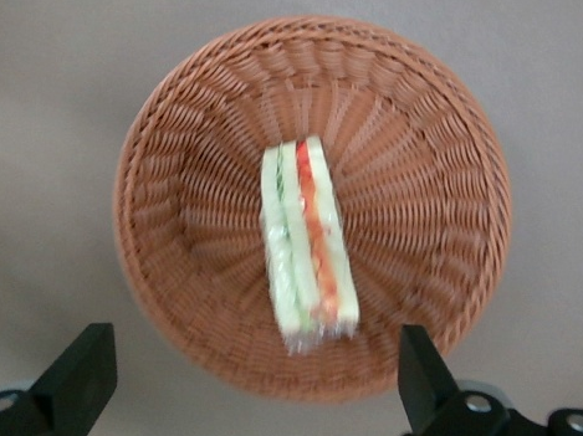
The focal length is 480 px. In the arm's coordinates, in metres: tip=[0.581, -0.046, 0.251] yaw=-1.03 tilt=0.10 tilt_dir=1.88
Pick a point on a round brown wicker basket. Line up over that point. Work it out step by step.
Round brown wicker basket: pixel (410, 145)
Where the gripper would land: (300, 223)
Gap right in the picture ≈ 0.081 m
Gap up in the picture ≈ 0.046 m
Picture right, in the arm's axes = (cos(yaw), sin(yaw)) = (cos(-1.03), sin(-1.03)) = (0.515, -0.857)
Picture up, in the arm's axes = (-sin(yaw), cos(yaw)) = (0.857, 0.515)
Move = gap right * picture right + gap up * picture up = 0.081 * (0.515, -0.857) + 0.046 * (0.857, 0.515) = (0.081, -0.046) m
Goal = tip + move = (0.581, -0.046) + (0.081, -0.046) = (0.662, -0.092) m
Length of the move = sqrt(0.081^2 + (-0.046)^2) = 0.093 m
Lined up already (within 0.02 m)? 0.093 >= 0.02, so no
